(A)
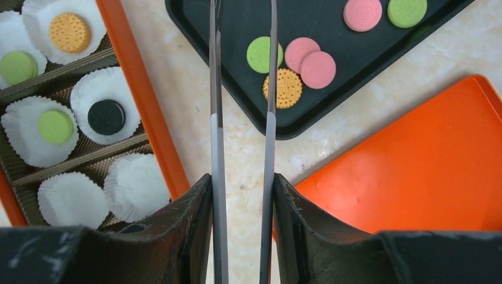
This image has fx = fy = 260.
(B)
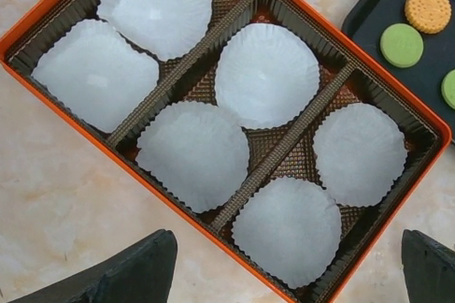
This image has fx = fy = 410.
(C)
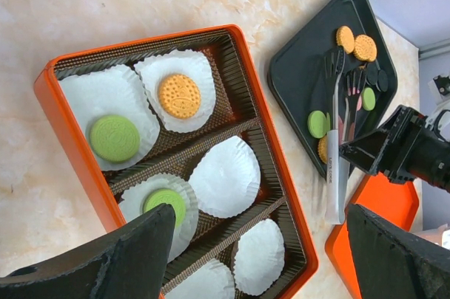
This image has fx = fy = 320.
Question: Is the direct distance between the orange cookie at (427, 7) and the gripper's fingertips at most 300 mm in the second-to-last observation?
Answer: No.

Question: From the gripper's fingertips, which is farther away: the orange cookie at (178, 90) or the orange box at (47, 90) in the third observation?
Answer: The orange cookie.

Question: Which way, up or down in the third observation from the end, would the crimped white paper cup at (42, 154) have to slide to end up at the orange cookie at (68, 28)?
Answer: Up.

